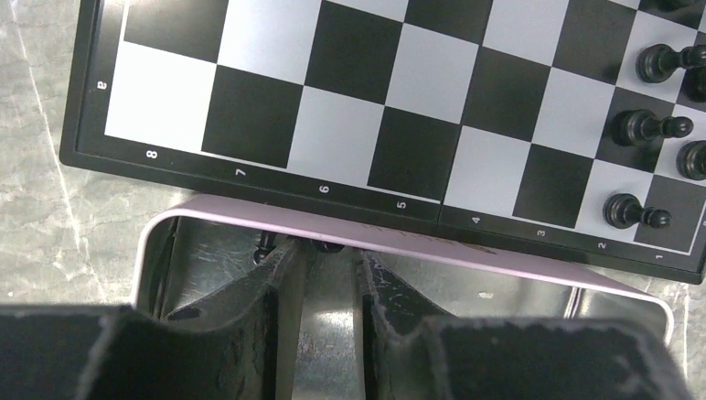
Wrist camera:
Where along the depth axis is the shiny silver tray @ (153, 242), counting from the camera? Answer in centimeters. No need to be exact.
12 centimeters.
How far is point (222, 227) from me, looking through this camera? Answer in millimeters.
158 millimeters.
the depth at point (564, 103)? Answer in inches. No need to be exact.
7 inches.
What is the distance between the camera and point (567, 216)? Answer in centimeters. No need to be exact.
17 centimeters.
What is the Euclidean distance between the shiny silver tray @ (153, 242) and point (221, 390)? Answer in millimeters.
81 millimeters.
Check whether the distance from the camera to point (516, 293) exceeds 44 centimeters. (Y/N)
N.
